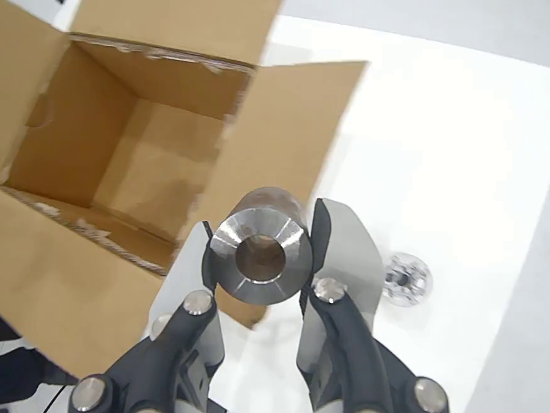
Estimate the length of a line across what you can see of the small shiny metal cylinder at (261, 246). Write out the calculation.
Physical size ~ 3.4 cm
Opposite edges: (214, 258), (308, 236)
Apparent size = sqrt((308 - 214)**2 + (258 - 236)**2) = 97 px
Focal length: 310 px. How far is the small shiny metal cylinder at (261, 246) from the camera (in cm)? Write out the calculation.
Depth = focal length * physical size / apparent size = 310 * 3.4 / 97 = 10.9 cm
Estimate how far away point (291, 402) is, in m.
0.381
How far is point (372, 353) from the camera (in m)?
0.068
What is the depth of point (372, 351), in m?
0.069
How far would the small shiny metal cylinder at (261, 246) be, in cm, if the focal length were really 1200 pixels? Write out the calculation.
Depth = focal length * physical size / apparent size = 1200 * 3.4 / 97 = 42.1 cm
